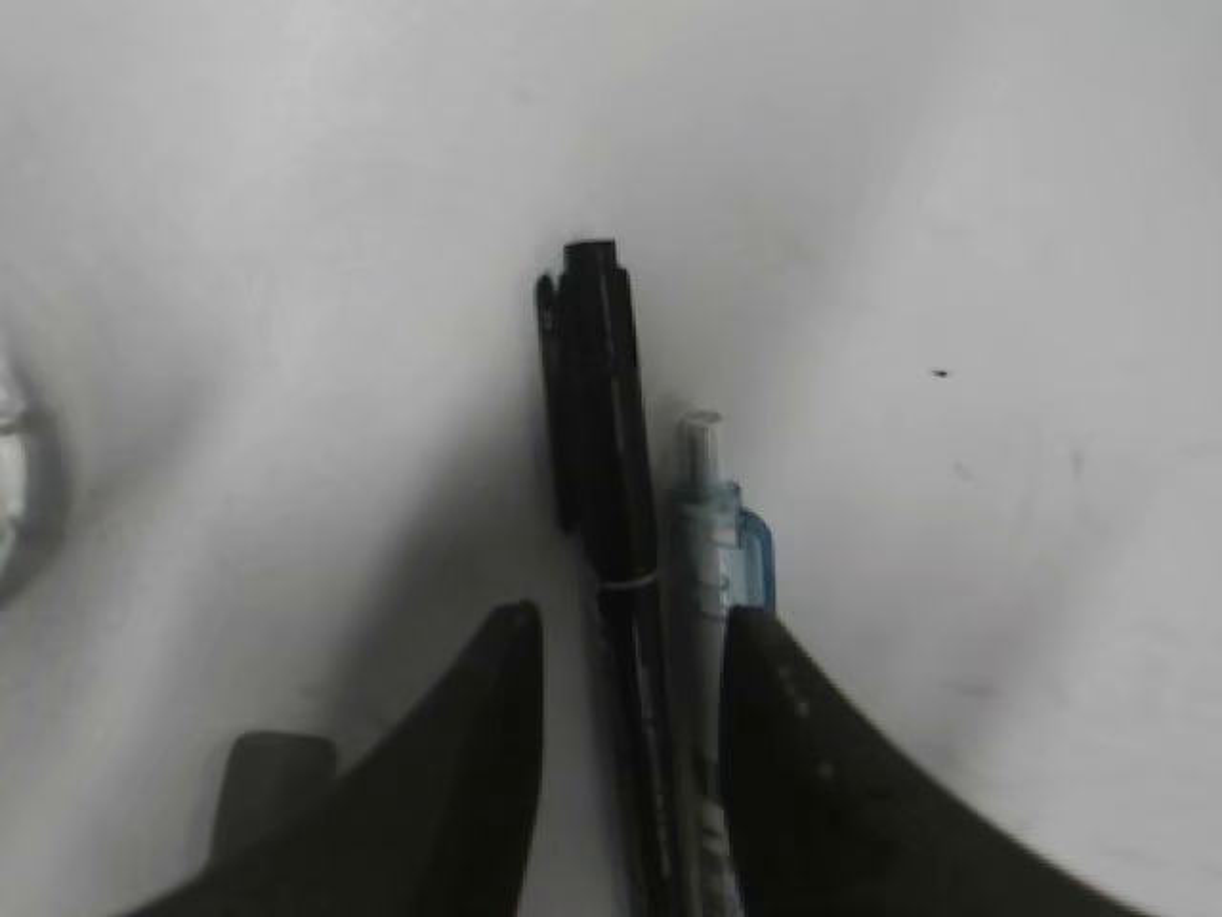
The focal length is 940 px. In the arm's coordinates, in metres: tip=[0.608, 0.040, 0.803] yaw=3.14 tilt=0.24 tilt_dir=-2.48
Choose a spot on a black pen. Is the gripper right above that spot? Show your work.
Black pen: at (592, 373)
Where the gripper would land: (607, 639)
Gap right in the image ≈ -0.002 m
Gap up in the image ≈ 0.039 m
Image right, in the arm's axes = (cos(yaw), sin(yaw)) = (cos(3.14), sin(3.14)) = (-1.000, 0.002)
Image up, in the arm's axes = (-sin(yaw), cos(yaw)) = (-0.002, -1.000)
Move = gap right × image right + gap up × image up = -0.002 × (-1.000, 0.002) + 0.039 × (-0.002, -1.000) = (0.002, -0.039) m
Goal = tip + move = (0.608, 0.040) + (0.002, -0.039) = (0.610, 0.001) m
Length of the move = √(0.002² + (-0.039)²) = 0.039 m
Lined up (within 0.02 m)? 0.039 ≥ 0.02, so no
